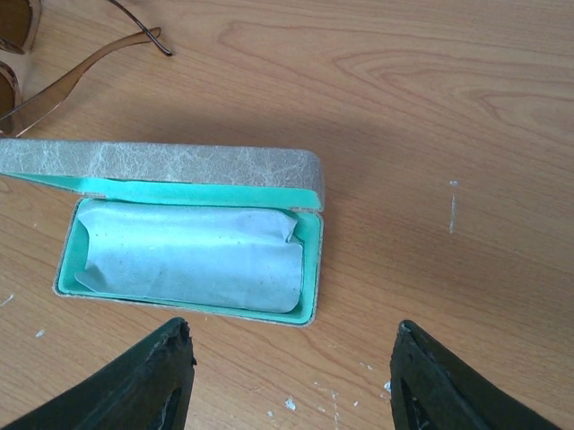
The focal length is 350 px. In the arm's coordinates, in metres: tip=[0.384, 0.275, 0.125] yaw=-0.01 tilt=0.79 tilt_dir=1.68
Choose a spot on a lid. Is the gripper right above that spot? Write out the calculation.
Lid: at (142, 172)
Spot straight below the gripper: (316, 327)
Error right in the image ≈ -0.070 m
Error up in the image ≈ 0.064 m
Image right, in the arm's axes = (cos(yaw), sin(yaw)) = (cos(-0.01), sin(-0.01)) = (1.000, -0.010)
Image up, in the arm's axes = (-sin(yaw), cos(yaw)) = (0.010, 1.000)
Move = error right · image right + error up · image up = -0.070 · (1.000, -0.010) + 0.064 · (0.010, 1.000) = (-0.069, 0.065) m
Target = tip + move = (0.384, 0.275) + (-0.069, 0.065) = (0.315, 0.340) m
Distance to move = √((-0.069)² + 0.065²) = 0.095 m
Lined up (within 0.02 m)? 0.095 ≥ 0.02, so no
